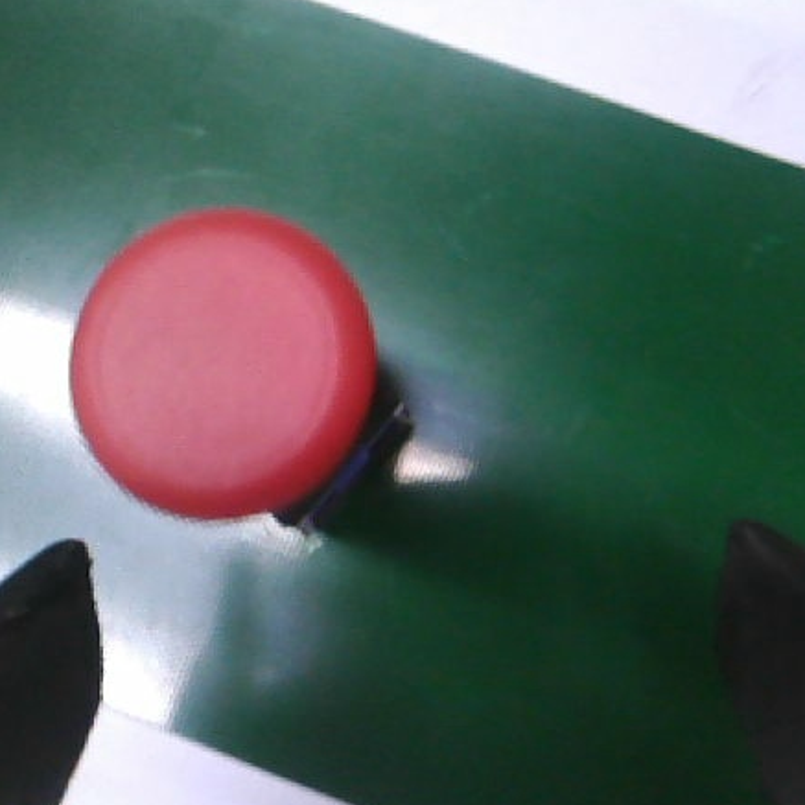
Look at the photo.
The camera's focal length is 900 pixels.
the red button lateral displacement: left 2.0 centimeters
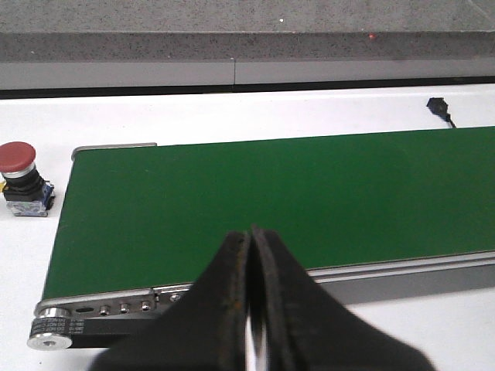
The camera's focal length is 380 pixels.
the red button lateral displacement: left 20.7 centimeters
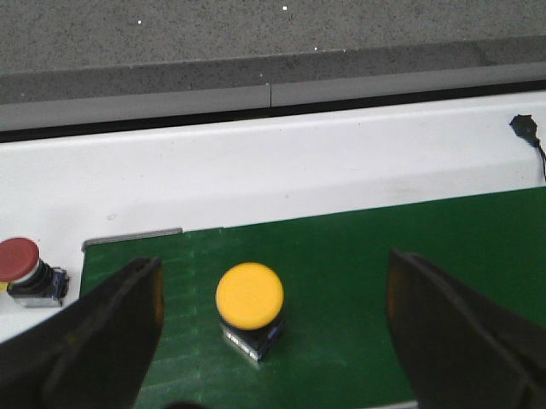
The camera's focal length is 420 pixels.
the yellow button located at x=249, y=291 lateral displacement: left 1.2 centimeters
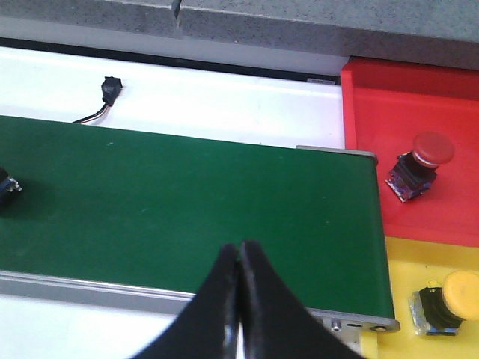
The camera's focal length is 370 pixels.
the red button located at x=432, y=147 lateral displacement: right 18.0 centimeters
